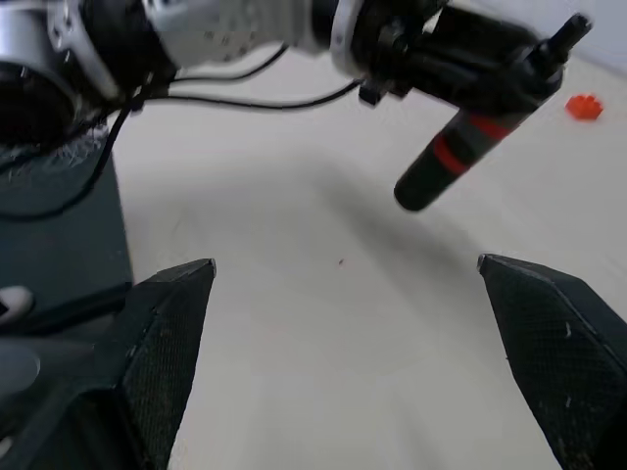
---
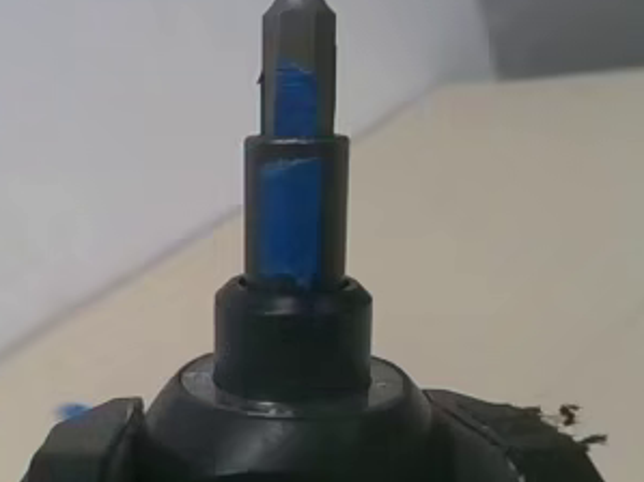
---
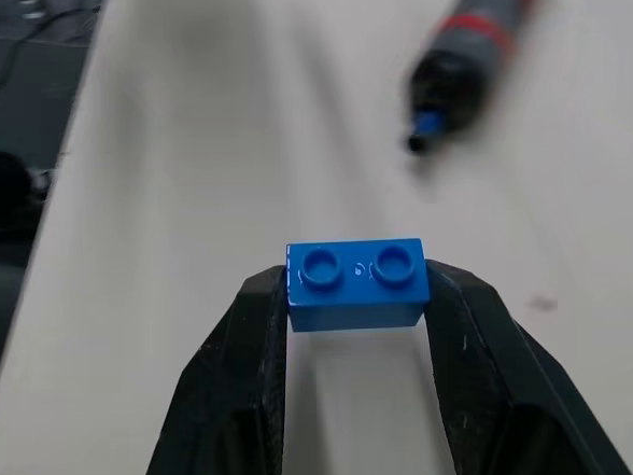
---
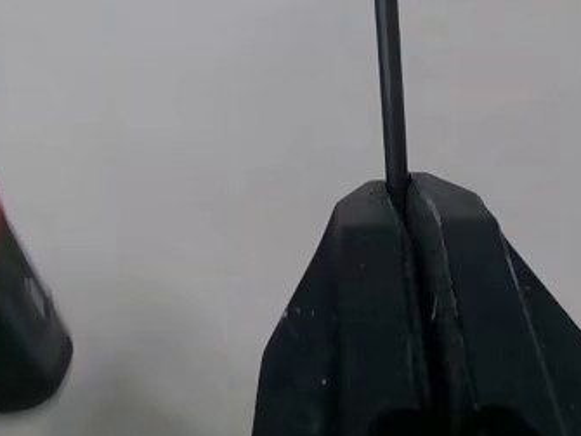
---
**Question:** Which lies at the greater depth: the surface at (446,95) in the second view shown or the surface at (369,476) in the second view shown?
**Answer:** the surface at (446,95) in the second view shown

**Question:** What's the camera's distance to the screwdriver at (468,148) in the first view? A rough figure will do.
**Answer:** 235 mm

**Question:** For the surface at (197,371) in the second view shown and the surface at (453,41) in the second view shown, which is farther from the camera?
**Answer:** the surface at (453,41) in the second view shown

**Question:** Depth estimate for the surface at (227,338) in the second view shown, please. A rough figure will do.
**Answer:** 86 mm

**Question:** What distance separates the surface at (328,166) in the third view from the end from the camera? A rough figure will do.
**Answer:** 82 mm

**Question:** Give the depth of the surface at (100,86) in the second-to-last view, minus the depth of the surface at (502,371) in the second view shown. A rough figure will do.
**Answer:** -213 mm

